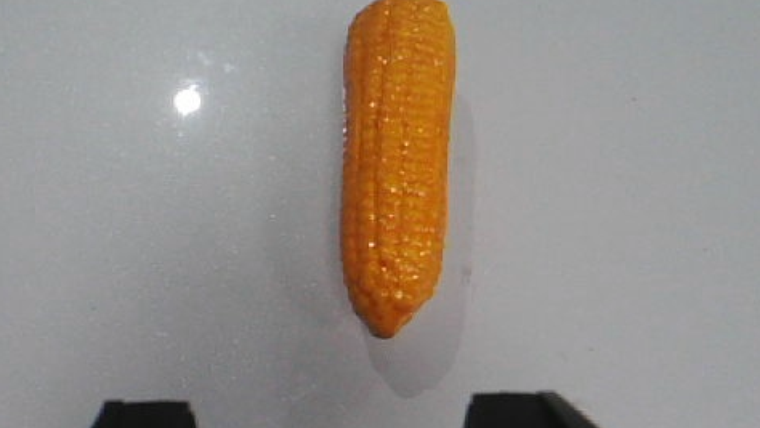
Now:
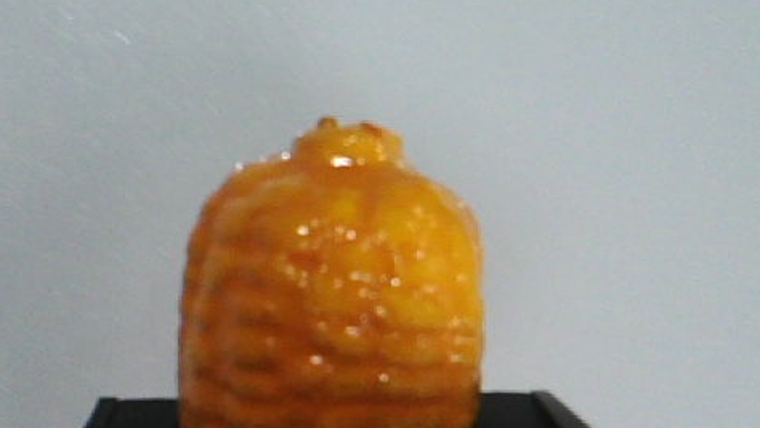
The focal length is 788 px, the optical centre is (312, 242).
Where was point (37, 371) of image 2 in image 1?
[165, 13]
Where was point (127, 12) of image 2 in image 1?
out of view
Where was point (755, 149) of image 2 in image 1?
out of view
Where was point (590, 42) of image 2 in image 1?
out of view
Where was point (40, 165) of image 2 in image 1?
out of view
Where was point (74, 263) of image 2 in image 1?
out of view
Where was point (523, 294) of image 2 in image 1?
out of view
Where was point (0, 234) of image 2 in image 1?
out of view
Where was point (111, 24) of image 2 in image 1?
out of view
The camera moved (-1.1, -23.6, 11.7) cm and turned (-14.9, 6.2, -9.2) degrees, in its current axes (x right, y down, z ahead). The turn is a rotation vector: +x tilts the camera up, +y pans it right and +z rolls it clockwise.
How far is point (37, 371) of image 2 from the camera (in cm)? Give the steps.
Same point in image 1: (165, 13)
Lens distortion: small
Corrected for the turn = (165, 13) rotated by (14.9, -6.2, 9.2) degrees = (113, -275)
Shift in y = -275 - 371 = -646 px
Pixels from centre = -275 - 242 = -517 px
Depth = (focal length * move down - pixels from centre * move ahead) / shift = (788 * (-23.6) - (-517) * 11.7) / (-646) = (-18596.8 - (-6048.9)) / (-646) = -12547.9 / (-646) = 19.4 cm
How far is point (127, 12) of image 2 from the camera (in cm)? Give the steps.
Same point in image 1: out of view, so can't triangulate
Depth by eye ~ 20.5 cm
